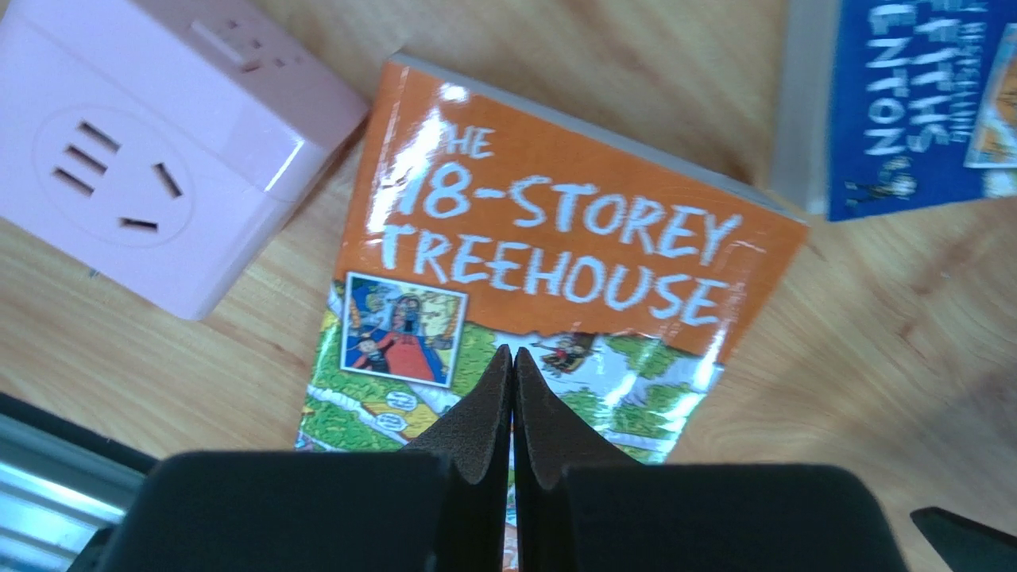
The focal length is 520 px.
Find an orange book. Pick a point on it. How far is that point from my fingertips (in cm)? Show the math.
Where the fingertips would meet: at (513, 356), depth: about 14.9 cm
Orange book: at (545, 239), depth: about 15.6 cm
Forward = object depth - fingertip depth = 15.6 - 14.9 = 0.7 cm
Right of the fingertips: about 1.0 cm
Down from the fingertips: about -3.4 cm
Total distance = sqrt(forward^2 + right^2 + down^2) = sqrt(0.7^2 + 1.0^2 + (-3.4)^2) = 3.6 cm
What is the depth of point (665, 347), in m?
0.17
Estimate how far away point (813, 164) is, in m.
0.16
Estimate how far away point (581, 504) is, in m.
0.03
